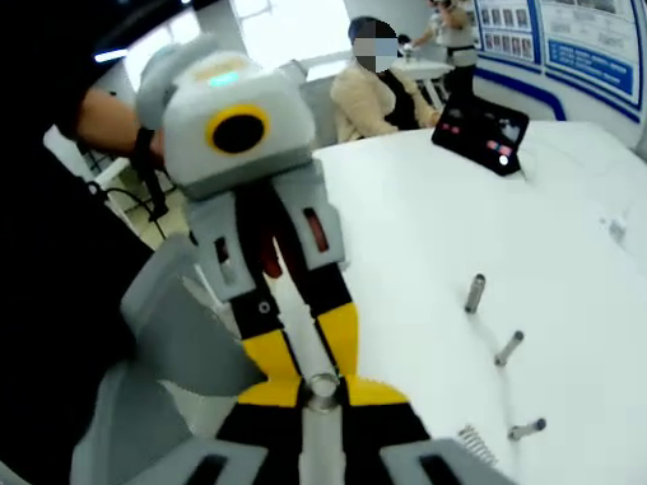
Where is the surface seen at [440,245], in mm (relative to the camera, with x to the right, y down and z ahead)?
(165, 3, 355)

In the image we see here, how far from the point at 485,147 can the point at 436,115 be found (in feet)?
2.096

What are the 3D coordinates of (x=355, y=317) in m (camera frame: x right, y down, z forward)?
(0.016, 0.037, 0.127)

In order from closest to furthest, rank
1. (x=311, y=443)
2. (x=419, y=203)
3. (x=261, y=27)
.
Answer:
(x=311, y=443) → (x=419, y=203) → (x=261, y=27)

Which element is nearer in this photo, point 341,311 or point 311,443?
point 341,311

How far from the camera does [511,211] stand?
0.362 m

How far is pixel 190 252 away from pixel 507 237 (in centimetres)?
42.9

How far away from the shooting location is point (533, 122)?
1.972 feet

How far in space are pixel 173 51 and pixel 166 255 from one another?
0.745ft

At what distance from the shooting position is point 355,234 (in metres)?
0.413

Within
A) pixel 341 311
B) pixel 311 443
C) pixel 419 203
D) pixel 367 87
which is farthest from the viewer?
pixel 367 87

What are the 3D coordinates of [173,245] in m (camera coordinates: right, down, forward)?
(-0.170, 0.002, 0.270)

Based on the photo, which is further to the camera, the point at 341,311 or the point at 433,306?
the point at 433,306

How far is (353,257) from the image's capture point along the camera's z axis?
1.244 ft

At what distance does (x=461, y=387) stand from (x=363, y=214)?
30.9 centimetres

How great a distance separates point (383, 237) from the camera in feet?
1.291

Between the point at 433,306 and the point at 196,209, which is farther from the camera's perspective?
the point at 433,306

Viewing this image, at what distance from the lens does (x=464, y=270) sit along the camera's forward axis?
12.28 inches

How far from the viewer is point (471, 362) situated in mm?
226

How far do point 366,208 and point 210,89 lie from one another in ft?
1.277

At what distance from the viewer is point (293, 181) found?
0.144m

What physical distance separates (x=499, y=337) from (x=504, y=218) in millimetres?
213

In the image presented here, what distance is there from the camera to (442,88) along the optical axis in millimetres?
1761
